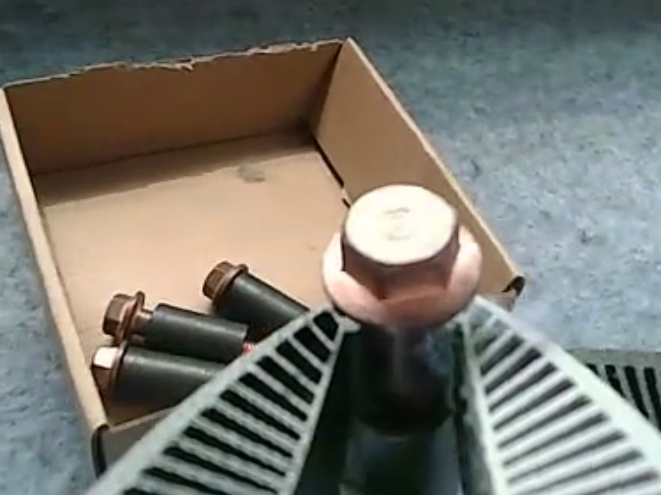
Query: Of the bolt at (404,242) and the cardboard box at (178,108), which is a longer way from the camera?
a. the cardboard box b. the bolt
Result: a.
Query: Order the point at (115,23) and the point at (184,265) by distance to the camera: which is closest?
a. the point at (184,265) b. the point at (115,23)
Result: a.
Query: which is deeper the point at (90,194) or the point at (425,18)
a. the point at (425,18) b. the point at (90,194)
Result: a.
Query: Which would the camera see as farther away: the point at (460,155) or the point at (87,229)?
a. the point at (460,155) b. the point at (87,229)
Result: a.
Query: How far is the cardboard box at (178,108) located from the bolt at (404,242)?
a. 505 millimetres b. 264 millimetres c. 966 millimetres d. 1847 millimetres
Result: b.
Query: please estimate depth for the point at (623,110)
a. 294 millimetres b. 444 millimetres
Result: b.
Query: Determine the distance from the point at (87,229) to the point at (425,18).
a. 349 millimetres b. 248 millimetres
Result: b.
